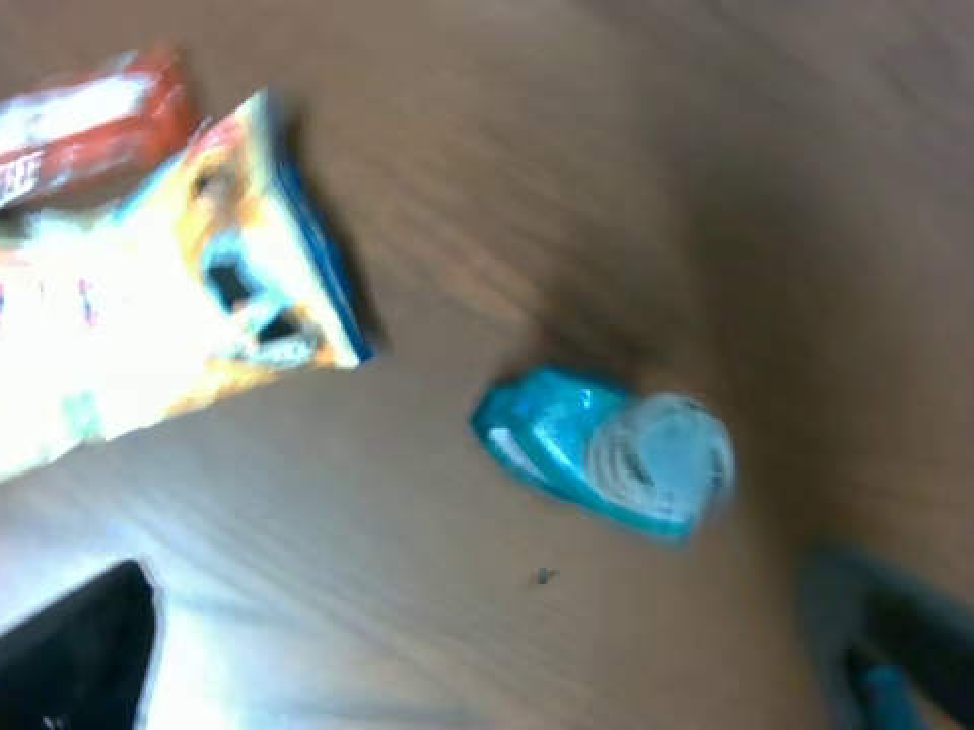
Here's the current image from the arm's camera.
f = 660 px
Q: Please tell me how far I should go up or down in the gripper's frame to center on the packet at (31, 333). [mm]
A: down: 32
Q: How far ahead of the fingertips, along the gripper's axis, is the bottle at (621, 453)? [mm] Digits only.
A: 76
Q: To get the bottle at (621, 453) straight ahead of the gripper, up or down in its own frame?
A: down
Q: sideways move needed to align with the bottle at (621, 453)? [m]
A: right: 0.043
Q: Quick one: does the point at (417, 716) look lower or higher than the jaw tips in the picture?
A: lower
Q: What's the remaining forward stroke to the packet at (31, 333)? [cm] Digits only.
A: 18.0
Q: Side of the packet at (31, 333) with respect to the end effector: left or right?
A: left
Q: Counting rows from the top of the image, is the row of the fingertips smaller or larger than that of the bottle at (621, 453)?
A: larger
